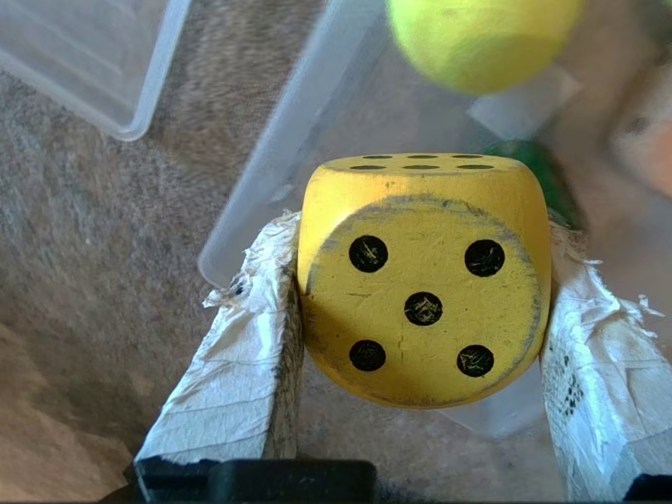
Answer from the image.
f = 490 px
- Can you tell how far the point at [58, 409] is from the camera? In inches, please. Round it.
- 22 in.
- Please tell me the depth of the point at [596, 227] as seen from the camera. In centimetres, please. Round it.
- 25 cm.
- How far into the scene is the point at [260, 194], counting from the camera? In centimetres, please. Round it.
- 30 cm.
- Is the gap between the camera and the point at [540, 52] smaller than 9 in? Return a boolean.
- True
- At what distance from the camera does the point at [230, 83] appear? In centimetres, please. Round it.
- 27 cm.
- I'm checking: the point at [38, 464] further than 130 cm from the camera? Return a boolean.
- False
